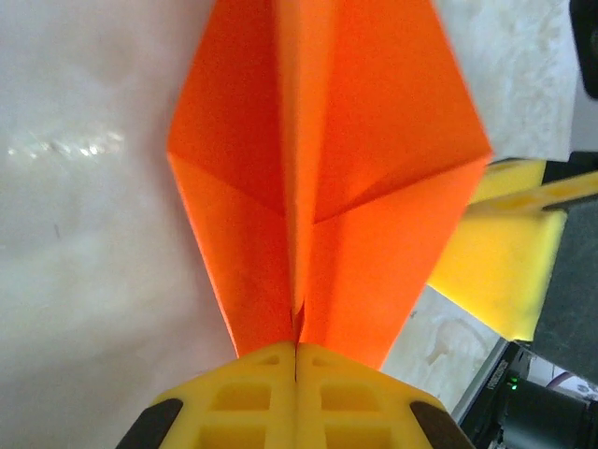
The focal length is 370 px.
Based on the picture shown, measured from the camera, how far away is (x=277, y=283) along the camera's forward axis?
0.095 meters

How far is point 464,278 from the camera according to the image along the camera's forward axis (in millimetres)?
96

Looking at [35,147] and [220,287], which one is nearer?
[35,147]

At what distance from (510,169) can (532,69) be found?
0.214 m

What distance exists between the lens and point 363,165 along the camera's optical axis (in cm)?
8.9

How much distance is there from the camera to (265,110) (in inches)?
3.41

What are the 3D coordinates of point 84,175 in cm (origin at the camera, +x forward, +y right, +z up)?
(7.6, -4.3, 1.1)

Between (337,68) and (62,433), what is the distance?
0.103 meters

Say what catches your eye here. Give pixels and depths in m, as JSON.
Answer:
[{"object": "plane", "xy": [364, 159], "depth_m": 0.089}]

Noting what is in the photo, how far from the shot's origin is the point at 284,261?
9.4 centimetres

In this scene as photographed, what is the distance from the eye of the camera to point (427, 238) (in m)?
0.094

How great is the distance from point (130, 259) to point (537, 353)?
10.0 centimetres

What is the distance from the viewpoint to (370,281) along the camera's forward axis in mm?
96

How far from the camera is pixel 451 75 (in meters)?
0.085

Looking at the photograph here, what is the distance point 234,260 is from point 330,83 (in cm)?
4.9

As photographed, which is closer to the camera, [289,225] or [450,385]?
[289,225]

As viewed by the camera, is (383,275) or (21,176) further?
(383,275)

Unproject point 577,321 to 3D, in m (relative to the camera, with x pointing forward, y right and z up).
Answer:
(0.086, 0.067, -0.022)
